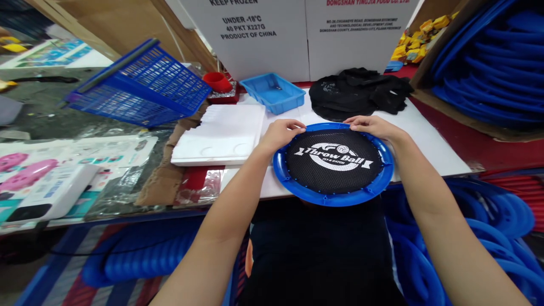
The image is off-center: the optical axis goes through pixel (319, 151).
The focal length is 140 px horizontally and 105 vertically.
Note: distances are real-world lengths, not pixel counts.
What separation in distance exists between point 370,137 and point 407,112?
0.212 m

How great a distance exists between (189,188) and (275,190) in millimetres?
202

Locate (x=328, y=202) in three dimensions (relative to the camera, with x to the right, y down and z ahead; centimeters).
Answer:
(2.0, 14.4, 29.2)

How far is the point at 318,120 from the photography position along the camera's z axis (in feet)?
1.451

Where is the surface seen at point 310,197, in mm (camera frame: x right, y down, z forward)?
(-19, 129, 295)

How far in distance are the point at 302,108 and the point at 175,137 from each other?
353mm

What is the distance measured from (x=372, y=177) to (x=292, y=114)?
35.0cm

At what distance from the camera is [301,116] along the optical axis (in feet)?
1.468

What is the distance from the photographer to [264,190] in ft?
1.063

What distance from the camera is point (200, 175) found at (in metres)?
0.339

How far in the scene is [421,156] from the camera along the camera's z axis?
1.012ft

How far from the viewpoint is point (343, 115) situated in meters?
0.439

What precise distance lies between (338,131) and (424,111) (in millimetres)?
335

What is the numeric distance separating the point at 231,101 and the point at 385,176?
22.32 inches

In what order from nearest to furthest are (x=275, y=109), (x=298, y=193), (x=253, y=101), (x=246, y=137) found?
1. (x=298, y=193)
2. (x=246, y=137)
3. (x=275, y=109)
4. (x=253, y=101)

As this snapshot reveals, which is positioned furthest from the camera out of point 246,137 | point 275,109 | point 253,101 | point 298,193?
point 253,101

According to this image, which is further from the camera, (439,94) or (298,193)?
(439,94)

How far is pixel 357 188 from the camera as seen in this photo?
11.94 inches

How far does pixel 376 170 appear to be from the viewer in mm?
326

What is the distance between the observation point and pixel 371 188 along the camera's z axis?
307mm

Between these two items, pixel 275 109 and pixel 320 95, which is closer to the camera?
pixel 275 109

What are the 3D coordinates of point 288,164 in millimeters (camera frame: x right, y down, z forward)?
(-73, 39, 329)

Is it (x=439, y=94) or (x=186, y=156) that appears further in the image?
(x=439, y=94)
